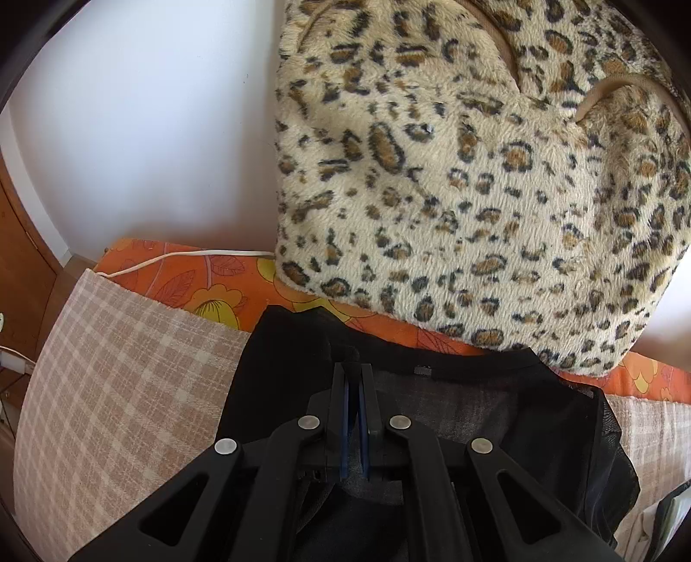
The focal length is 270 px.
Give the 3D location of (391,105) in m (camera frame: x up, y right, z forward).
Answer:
(0.116, 0.026, 0.127)

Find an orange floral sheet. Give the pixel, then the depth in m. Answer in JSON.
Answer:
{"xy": [207, 281], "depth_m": 0.246}

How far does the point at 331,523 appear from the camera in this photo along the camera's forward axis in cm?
11.9

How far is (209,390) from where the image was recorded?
0.18m

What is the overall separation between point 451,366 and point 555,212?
0.14m

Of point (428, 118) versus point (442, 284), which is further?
point (442, 284)

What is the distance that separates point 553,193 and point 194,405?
0.29m

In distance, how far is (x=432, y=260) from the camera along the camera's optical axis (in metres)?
0.18

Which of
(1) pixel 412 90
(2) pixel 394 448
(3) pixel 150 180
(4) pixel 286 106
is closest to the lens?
(2) pixel 394 448

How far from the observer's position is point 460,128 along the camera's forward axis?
124 millimetres

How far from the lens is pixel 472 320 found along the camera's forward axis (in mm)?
185

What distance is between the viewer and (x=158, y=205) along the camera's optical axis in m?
0.34

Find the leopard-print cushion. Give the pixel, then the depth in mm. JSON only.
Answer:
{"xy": [475, 173], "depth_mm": 137}

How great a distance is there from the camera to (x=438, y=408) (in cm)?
16.5

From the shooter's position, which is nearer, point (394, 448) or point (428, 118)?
point (394, 448)

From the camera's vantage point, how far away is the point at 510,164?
125 millimetres

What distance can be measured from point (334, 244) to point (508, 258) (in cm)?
12.5

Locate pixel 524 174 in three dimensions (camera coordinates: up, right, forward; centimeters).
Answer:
(7.8, 10.9, 12.5)

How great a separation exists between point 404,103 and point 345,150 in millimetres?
50

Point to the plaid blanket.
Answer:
[108,368]
